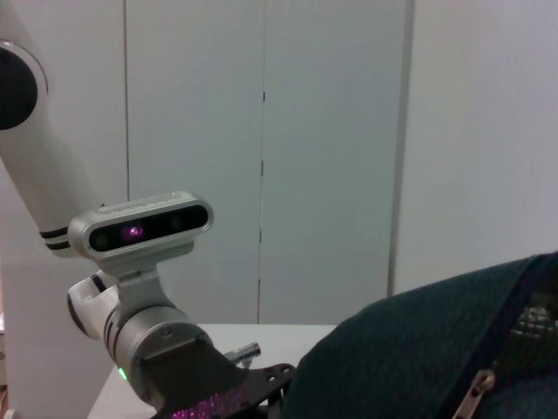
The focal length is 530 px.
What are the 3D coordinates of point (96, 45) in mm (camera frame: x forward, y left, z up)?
(1395, 494, 434)

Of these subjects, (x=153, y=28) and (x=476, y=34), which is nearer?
(x=476, y=34)

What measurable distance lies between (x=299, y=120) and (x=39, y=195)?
3.496 feet

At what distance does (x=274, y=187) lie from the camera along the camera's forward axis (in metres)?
1.480

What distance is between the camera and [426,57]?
1261mm

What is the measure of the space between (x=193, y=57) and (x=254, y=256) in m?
0.572

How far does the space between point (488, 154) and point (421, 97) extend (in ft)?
1.249

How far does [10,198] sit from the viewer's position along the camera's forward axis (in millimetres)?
1558

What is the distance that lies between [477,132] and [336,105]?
50.0 centimetres

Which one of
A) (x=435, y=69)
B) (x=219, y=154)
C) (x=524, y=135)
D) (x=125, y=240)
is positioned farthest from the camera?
(x=219, y=154)

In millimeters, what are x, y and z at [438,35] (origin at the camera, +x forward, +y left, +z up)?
(1189, -342, 393)

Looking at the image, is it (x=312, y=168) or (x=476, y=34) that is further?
(x=312, y=168)

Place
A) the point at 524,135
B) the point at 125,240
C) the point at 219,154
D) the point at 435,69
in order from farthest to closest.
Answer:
the point at 219,154 > the point at 435,69 > the point at 524,135 > the point at 125,240

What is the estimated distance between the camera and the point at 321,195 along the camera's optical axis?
58.48 inches

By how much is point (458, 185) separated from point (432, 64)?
0.319 metres

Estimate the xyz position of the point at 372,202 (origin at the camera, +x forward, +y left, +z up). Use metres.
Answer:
(1.489, -0.248, 0.027)

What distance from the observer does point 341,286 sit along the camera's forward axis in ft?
5.076

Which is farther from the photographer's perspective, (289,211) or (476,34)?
(289,211)

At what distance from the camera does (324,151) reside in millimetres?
1457

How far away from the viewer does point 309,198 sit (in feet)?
4.880

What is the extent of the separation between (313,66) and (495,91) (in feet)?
1.911

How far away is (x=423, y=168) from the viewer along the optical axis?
50.65 inches

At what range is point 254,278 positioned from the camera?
154.1 cm
